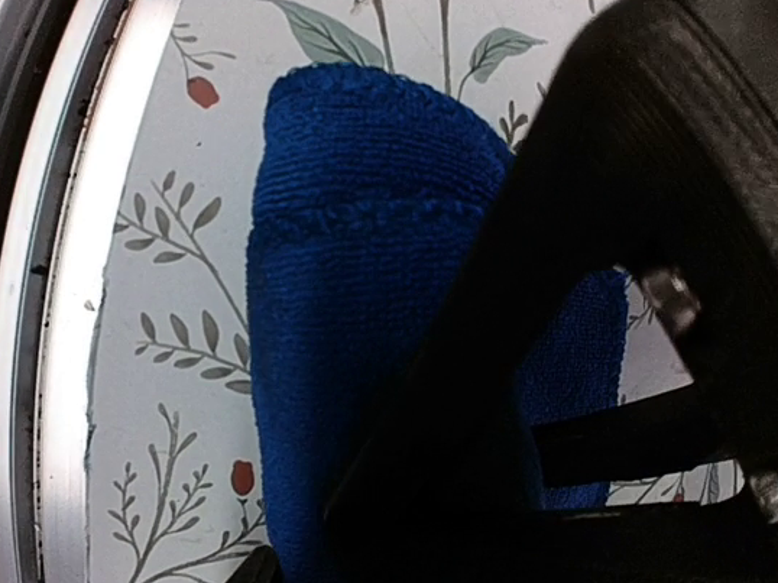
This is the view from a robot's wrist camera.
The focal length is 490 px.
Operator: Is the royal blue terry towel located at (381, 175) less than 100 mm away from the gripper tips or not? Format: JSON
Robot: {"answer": true}
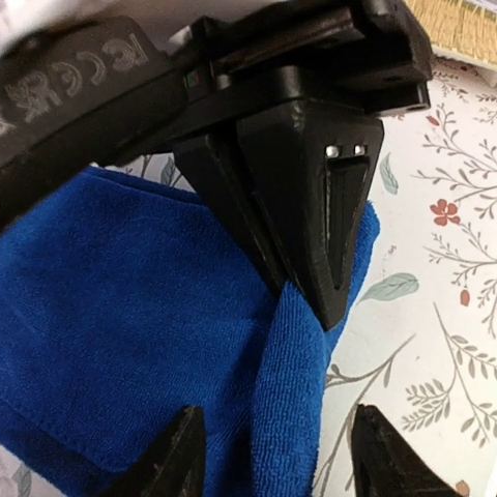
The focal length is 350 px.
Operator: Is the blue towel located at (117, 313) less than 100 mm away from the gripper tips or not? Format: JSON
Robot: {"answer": true}
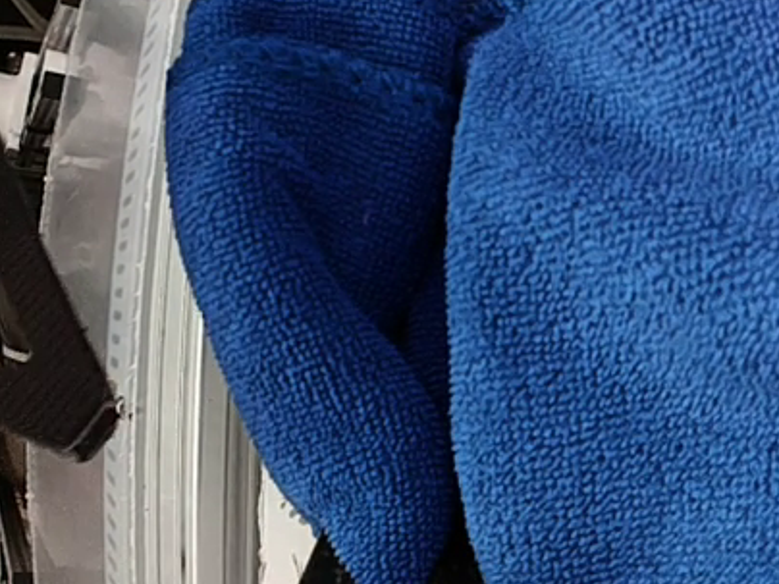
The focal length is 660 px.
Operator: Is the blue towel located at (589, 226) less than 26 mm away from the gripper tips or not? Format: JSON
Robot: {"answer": false}
